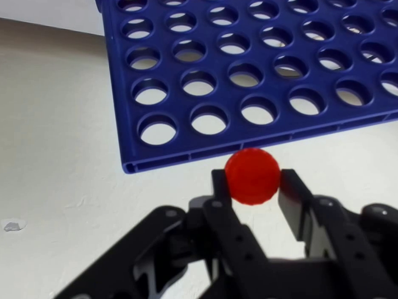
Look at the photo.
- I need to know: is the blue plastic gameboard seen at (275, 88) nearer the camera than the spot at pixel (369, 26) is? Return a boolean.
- true
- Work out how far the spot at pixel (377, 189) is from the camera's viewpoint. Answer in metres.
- 0.561 metres
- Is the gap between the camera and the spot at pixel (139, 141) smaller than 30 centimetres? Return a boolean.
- true
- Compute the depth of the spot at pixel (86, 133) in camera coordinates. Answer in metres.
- 0.369 metres
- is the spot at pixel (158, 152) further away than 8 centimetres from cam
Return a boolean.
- true
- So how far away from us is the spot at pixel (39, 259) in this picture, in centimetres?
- 28.7 centimetres
